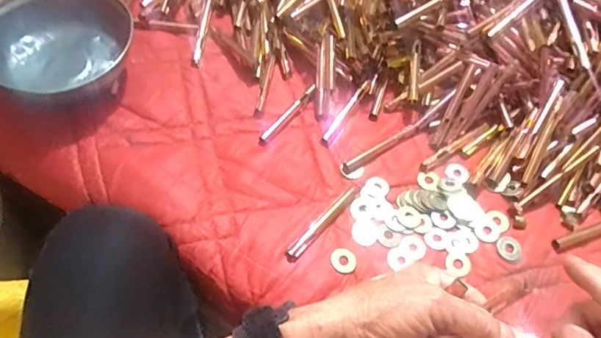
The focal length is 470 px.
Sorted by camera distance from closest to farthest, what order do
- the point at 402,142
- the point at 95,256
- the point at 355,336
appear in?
the point at 355,336
the point at 95,256
the point at 402,142

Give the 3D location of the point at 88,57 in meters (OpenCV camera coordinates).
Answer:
(-0.217, -0.114, 0.481)

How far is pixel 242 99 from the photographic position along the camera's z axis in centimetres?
48.3

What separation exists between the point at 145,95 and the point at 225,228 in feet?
0.551

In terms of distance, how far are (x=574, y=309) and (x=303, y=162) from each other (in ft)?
0.813

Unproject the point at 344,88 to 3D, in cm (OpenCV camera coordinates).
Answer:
(4.7, -8.6, 50.3)

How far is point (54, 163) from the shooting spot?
17.21 inches

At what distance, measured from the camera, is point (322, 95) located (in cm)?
48.5

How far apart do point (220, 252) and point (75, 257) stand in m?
0.110

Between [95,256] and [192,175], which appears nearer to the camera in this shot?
[95,256]

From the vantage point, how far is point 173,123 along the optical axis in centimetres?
45.8

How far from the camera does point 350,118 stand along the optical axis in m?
0.477

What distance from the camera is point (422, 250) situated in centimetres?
41.0

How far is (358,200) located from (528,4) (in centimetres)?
27.1

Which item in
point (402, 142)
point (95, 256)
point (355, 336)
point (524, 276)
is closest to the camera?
point (355, 336)

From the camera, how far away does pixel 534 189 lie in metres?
0.444

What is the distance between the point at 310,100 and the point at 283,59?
5.8 cm

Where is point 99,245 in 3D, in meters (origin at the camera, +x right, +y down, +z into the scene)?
(-0.154, 0.059, 0.359)

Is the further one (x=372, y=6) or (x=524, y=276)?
(x=372, y=6)

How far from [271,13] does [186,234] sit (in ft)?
0.861

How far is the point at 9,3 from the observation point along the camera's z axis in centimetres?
47.2

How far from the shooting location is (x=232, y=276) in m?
0.385

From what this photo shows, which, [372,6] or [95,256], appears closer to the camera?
[95,256]
